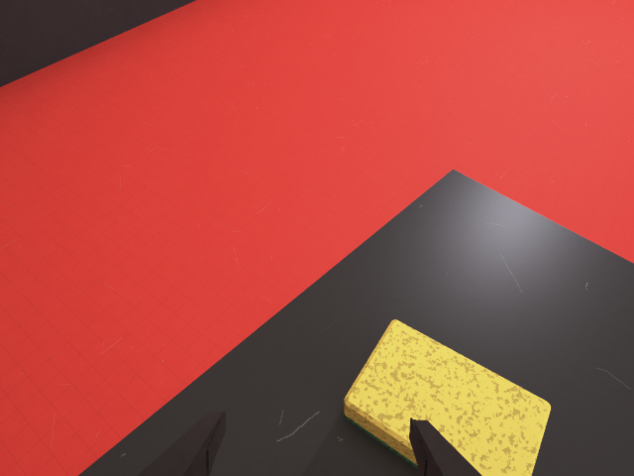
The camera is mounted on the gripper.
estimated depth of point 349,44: 0.549 m
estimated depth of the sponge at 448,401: 0.203 m
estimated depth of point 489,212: 0.328 m
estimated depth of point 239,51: 0.553 m
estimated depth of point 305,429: 0.226 m
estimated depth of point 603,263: 0.289 m
